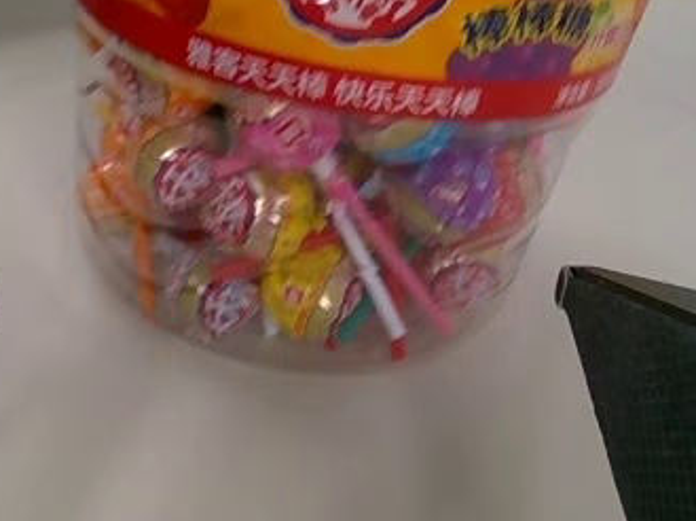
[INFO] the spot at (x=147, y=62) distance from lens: 17 cm
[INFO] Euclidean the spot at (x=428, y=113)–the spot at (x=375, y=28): 2 cm
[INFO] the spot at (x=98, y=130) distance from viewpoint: 20 cm
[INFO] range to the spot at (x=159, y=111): 18 cm
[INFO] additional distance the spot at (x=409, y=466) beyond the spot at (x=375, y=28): 4 cm
